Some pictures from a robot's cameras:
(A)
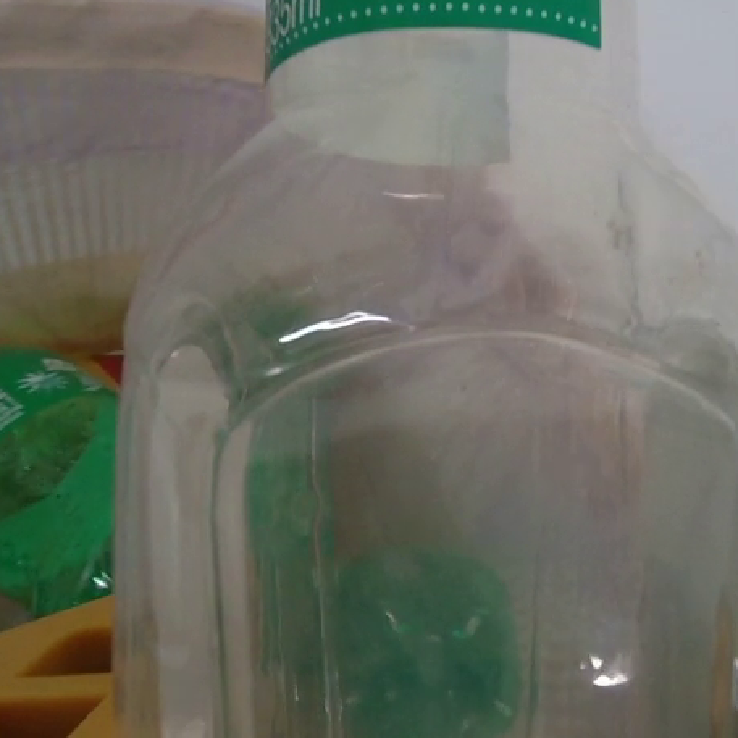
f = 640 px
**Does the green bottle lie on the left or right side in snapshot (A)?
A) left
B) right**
A) left

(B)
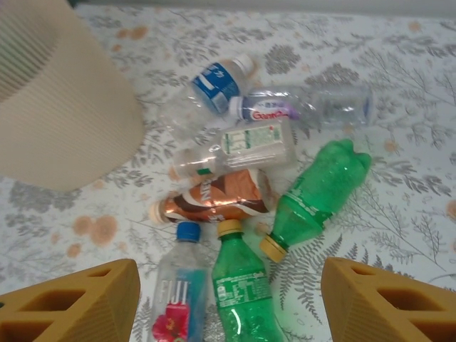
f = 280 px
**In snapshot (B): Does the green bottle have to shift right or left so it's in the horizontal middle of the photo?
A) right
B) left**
B) left

